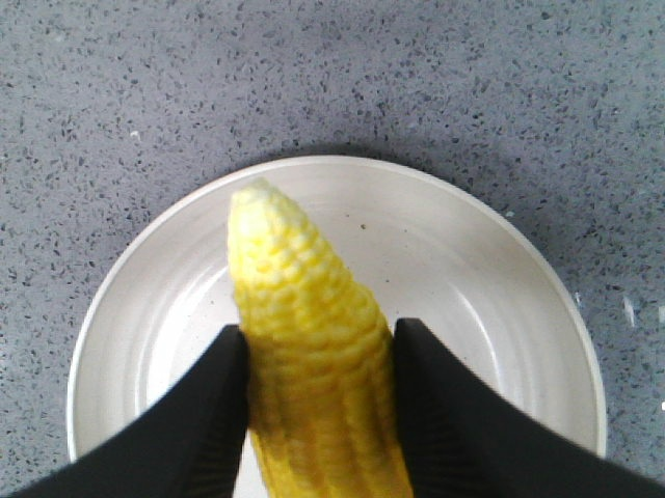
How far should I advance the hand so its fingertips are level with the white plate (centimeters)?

Looking down the gripper's axis, the fingertips are behind the white plate by 8.3 cm.

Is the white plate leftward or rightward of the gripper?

Horizontally, the white plate is offset from the gripper to the right.

